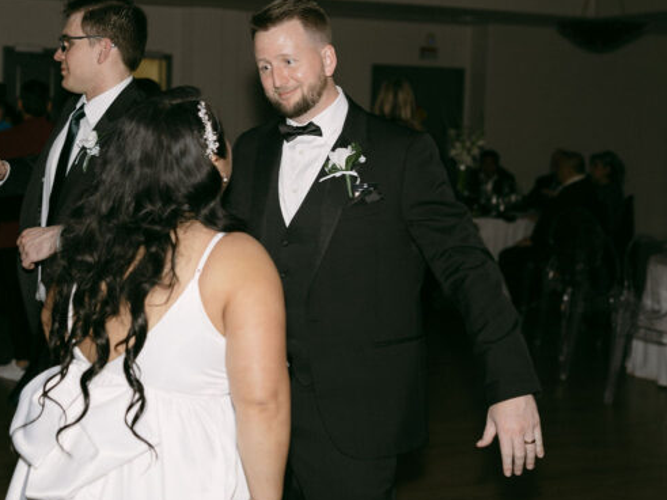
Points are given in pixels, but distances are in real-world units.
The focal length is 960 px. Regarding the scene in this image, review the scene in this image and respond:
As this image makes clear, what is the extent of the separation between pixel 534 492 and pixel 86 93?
2801 mm

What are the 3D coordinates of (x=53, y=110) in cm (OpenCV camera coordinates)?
(-271, -134, 905)

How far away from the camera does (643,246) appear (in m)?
6.52

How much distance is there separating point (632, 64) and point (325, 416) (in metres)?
13.7

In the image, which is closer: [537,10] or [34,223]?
[34,223]

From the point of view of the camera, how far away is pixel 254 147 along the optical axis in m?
2.53

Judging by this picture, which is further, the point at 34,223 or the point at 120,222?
the point at 34,223

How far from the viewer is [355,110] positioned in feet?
8.07

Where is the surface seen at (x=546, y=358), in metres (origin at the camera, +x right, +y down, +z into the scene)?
(1.52, 0.76, 7.21)

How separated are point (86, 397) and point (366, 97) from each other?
1212cm

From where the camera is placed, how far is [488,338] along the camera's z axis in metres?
2.27

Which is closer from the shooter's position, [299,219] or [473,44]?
[299,219]

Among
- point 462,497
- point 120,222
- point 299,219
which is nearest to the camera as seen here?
point 120,222

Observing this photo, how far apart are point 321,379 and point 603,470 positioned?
2.87 m

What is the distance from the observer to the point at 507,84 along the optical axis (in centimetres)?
1406

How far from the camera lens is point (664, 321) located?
6.09 metres

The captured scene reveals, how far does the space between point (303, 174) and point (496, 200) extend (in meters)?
7.28

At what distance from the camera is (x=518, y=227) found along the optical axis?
358 inches

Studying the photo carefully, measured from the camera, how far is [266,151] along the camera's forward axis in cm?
249

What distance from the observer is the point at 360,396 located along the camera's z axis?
235 cm

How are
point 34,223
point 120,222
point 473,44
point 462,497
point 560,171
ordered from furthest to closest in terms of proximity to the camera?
point 473,44
point 560,171
point 462,497
point 34,223
point 120,222

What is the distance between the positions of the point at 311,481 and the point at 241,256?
822mm

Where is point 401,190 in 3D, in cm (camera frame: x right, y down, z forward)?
(16, -15, 239)
